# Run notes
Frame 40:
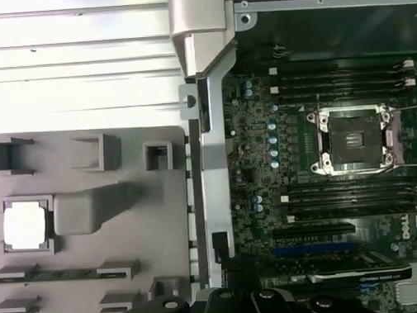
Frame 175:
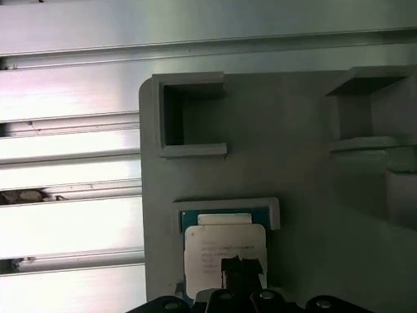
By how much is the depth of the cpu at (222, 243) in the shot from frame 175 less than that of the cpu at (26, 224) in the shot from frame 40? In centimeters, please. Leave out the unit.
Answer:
18.4
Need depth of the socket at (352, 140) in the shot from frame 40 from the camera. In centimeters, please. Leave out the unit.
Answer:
35.2
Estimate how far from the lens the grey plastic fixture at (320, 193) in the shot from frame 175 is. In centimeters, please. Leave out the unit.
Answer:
18.6
